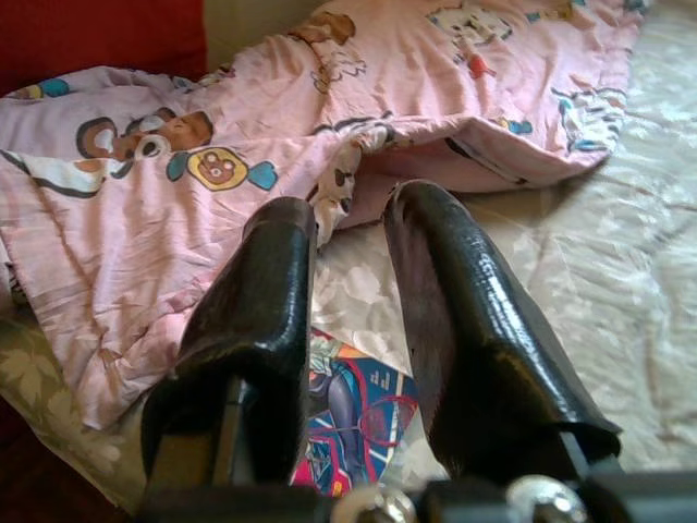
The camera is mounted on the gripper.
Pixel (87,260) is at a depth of 43.7cm.
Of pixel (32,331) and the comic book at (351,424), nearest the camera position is the comic book at (351,424).
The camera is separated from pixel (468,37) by 82.5cm.
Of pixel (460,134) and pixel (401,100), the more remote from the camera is pixel (401,100).
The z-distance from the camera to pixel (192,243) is 45.0cm.
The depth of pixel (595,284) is 46.2cm.
